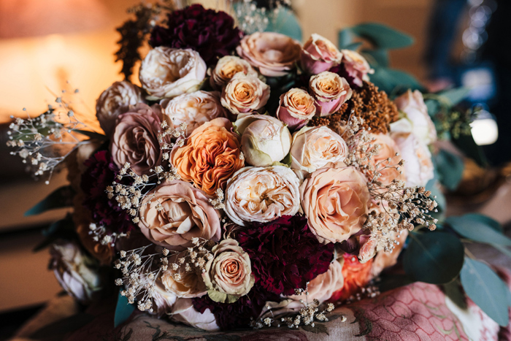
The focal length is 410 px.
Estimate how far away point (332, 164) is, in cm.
32.0
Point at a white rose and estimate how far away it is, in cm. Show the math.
Position in the image: (261, 194)
Edges: (225, 202), (298, 185)
Apparent size = √((298 − 225)² + (202 − 185)²) = 75 px
Actual size ≈ 5.5 cm
Distance from the camera = focal length × actual size ÷ apparent size = 410 × 5.5 ÷ 75 = 30.1 cm
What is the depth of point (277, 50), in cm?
37.5
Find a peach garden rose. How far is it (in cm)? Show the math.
Position in the image: (335, 202)
Edges: (332, 242), (338, 165)
Apparent size = √((338 − 332)² + (242 − 165)²) = 77 px
Actual size ≈ 5.9 cm
Distance from the camera = focal length × actual size ÷ apparent size = 410 × 5.9 ÷ 77 = 31.4 cm
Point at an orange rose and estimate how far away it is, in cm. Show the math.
Position in the image: (209, 155)
Edges: (190, 180), (231, 123)
Apparent size = √((231 − 190)² + (180 − 123)²) = 70 px
Actual size ≈ 5.4 cm
Distance from the camera = focal length × actual size ÷ apparent size = 410 × 5.4 ÷ 70 = 31.6 cm
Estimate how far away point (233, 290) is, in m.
0.296
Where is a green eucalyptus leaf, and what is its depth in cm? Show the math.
Position in the image: (486, 290)
Edges: (465, 258), (508, 322)
Apparent size = √((508 − 465)² + (322 − 258)²) = 77 px
Actual size ≈ 7.1 cm
Distance from the camera = focal length × actual size ÷ apparent size = 410 × 7.1 ÷ 77 = 37.8 cm
